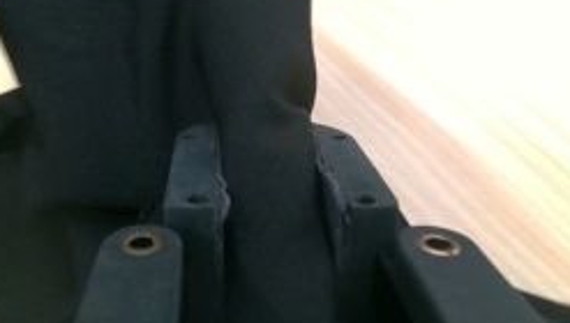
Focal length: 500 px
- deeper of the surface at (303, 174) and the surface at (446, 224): surface at (446, 224)
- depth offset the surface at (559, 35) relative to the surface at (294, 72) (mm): 161
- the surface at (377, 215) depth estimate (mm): 82
